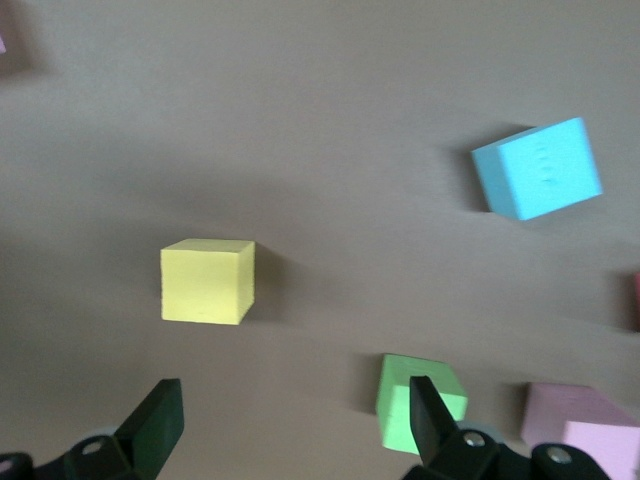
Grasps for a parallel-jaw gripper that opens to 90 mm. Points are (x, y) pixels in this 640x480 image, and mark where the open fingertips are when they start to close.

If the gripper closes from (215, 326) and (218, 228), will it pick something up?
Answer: Yes

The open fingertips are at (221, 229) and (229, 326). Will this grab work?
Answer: Yes

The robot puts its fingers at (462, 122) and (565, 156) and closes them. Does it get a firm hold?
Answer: No

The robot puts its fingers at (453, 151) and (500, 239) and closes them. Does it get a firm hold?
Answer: No

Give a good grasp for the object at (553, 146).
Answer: [[510, 123], [549, 217]]

